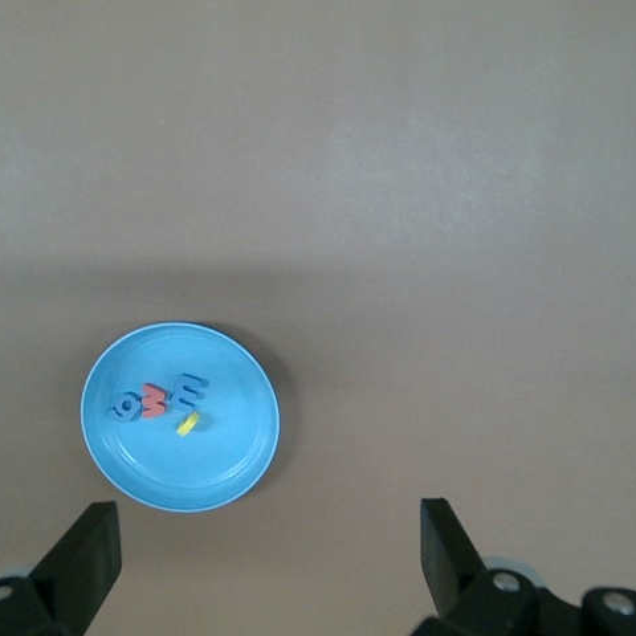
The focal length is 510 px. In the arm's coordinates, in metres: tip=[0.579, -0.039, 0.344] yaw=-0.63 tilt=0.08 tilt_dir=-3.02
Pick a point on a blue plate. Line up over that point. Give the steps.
Blue plate: at (145, 472)
Going straight down, the gripper lands at: (311, 320)
Gap right in the image ≈ -0.174 m
Gap up in the image ≈ -0.158 m
Image right, in the arm's axes = (cos(yaw), sin(yaw)) = (cos(-0.63), sin(-0.63)) = (0.808, -0.589)
Image up, in the arm's axes = (-sin(yaw), cos(yaw)) = (0.589, 0.808)
Move = gap right · image right + gap up · image up = -0.174 · (0.808, -0.589) + (-0.158) · (0.589, 0.808) = (-0.234, -0.025) m
Goal = tip + move = (0.579, -0.039) + (-0.234, -0.025) = (0.345, -0.064) m
Length of the move = √((-0.234)² + (-0.025)²) = 0.235 m
Lined up before the move (within 0.02 m)? 0.235 ≥ 0.02, so no
